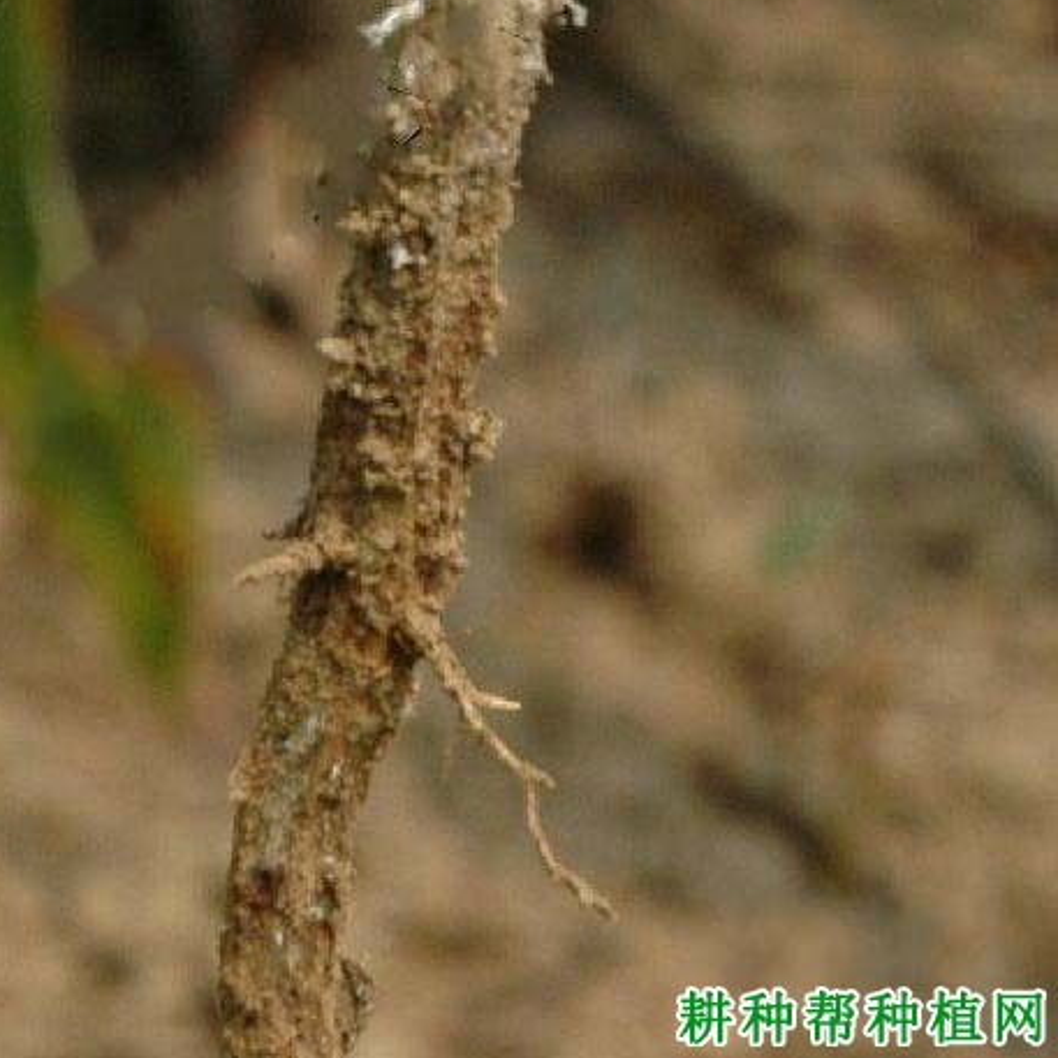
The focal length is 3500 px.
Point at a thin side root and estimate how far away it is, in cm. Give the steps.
Position in the image: (505, 758)
Edge pixels: (417, 623), (607, 917)
Apparent size = sqrt((607 - 417)**2 + (917 - 623)**2) = 350 px
Physical size ~ 2.2 cm
Distance from the camera = focal length * physical size / apparent size = 3500 * 2.2 / 350 = 22.0 cm
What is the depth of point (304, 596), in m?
0.215
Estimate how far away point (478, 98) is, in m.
0.209
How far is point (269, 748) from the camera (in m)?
0.213
